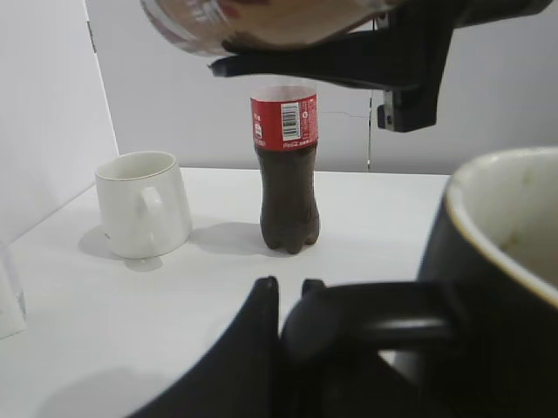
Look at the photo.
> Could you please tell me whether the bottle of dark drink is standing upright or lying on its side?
The bottle is standing upright on the white surface.
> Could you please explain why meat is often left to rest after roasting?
Resting lets the juices settle back through the meat, so less of them run out when it is carved.
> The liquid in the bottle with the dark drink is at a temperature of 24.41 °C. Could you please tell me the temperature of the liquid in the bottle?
It is 24.41 °C.
> What's the distance from my viewpoint to the cola bottle at pixel column 288, row 174?
40.2 cm
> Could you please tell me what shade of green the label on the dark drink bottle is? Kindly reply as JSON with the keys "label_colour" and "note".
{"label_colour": "red", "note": "The label on the bottle is red, not green."}
> Determine whether the white mug at pixel column 144, row 205 or the surface at column 61, row 238 is closer to the camera.
the white mug at pixel column 144, row 205
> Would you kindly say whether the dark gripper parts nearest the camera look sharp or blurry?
The dark gripper parts nearest the camera look blurry and out of focus.
